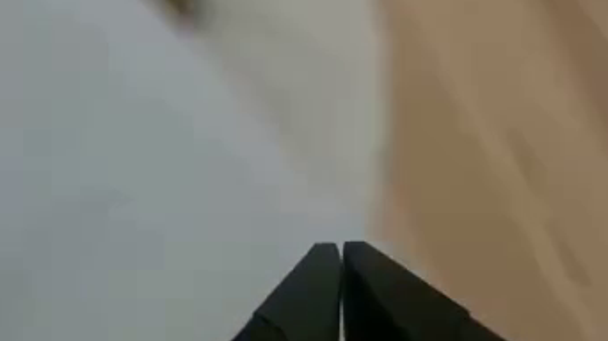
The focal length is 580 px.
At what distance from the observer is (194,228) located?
0.164m

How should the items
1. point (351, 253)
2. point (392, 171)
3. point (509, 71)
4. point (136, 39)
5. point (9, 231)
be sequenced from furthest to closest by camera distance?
1. point (509, 71)
2. point (392, 171)
3. point (136, 39)
4. point (9, 231)
5. point (351, 253)

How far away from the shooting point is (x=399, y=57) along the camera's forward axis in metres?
0.221

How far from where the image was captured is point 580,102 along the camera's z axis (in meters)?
0.240

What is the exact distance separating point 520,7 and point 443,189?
0.319ft

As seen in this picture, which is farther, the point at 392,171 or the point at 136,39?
the point at 392,171

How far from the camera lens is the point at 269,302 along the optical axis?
0.077 metres

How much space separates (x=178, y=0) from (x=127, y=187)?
0.068 m

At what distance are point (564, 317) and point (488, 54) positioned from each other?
0.342ft

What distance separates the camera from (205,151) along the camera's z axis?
173 millimetres

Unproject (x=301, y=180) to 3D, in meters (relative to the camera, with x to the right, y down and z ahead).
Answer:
(-0.001, 0.003, 0.185)

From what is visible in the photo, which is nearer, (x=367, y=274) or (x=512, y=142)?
(x=367, y=274)

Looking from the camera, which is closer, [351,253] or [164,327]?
[351,253]

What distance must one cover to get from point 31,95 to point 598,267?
0.202m

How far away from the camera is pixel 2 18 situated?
167 millimetres

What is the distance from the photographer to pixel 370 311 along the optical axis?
3.21 inches

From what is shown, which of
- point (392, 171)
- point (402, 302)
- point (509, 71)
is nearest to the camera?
point (402, 302)

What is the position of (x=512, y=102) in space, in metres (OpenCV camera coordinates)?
(0.082, -0.027, 0.229)

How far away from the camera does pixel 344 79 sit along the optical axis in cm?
20.6

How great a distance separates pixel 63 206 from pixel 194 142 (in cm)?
4.2

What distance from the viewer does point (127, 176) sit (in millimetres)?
164

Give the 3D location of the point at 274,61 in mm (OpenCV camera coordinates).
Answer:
(-10, -38, 200)

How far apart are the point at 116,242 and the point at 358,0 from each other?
0.129 meters
